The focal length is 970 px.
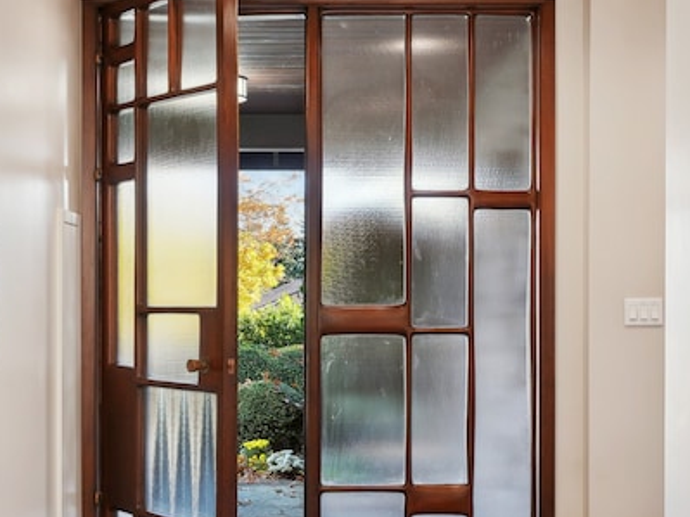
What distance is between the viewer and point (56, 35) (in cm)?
372

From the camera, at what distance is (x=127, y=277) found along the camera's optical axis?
160 inches

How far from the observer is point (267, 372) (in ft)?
27.0

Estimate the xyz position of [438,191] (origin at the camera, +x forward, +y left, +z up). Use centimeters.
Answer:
(421, -40, 29)

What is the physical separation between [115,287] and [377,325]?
113cm

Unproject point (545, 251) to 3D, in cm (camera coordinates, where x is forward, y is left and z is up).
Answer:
(416, -85, 3)

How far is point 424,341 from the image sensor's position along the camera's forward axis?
4.19m

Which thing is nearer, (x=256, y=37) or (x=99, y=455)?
(x=99, y=455)

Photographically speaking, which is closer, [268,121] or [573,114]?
[573,114]

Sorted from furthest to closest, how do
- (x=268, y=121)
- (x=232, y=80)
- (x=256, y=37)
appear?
(x=268, y=121) > (x=256, y=37) > (x=232, y=80)

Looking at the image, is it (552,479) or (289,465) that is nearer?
(552,479)

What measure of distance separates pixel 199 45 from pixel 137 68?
35 centimetres

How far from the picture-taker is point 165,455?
3867 mm

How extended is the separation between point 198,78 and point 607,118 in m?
1.69

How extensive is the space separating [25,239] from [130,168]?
2.79 ft

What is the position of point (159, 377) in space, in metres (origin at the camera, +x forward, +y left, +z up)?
(3.87, 0.74, -0.48)

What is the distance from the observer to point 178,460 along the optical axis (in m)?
3.81

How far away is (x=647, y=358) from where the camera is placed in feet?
13.3

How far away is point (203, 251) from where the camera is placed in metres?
3.72

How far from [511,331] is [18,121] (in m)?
2.20

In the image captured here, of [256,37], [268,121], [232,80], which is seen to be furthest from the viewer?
[268,121]

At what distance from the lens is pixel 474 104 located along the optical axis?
4239 millimetres

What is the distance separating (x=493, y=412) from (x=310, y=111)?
1517 mm
